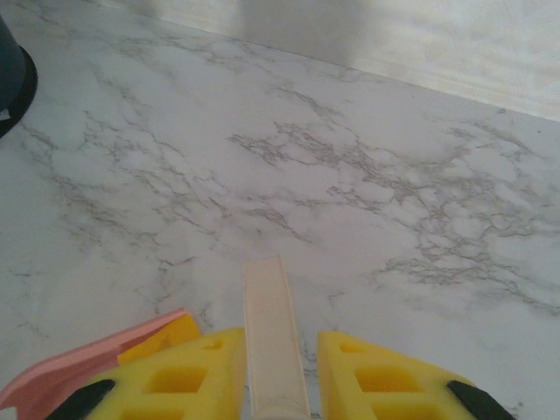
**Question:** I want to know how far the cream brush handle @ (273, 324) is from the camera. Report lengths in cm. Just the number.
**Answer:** 8.9

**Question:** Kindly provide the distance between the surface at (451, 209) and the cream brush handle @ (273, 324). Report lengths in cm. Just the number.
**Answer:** 30.6

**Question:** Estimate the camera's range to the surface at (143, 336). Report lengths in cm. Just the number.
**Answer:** 24.3

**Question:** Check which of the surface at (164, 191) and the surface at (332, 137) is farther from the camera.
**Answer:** surface at (332, 137)

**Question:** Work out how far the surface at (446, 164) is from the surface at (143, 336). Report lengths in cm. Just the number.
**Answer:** 33.6

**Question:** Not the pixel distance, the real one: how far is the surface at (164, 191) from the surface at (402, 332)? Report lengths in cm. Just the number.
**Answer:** 23.8

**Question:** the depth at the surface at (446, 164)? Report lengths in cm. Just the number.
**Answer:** 37.1

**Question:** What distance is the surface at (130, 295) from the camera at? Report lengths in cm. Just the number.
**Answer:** 26.5

